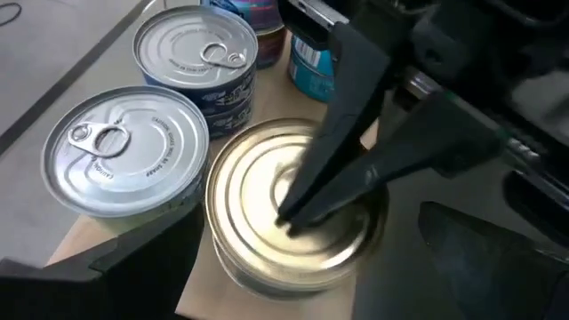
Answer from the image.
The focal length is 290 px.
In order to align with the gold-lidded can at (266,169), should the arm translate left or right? Left
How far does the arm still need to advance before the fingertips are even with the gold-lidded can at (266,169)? Approximately 4.0 cm
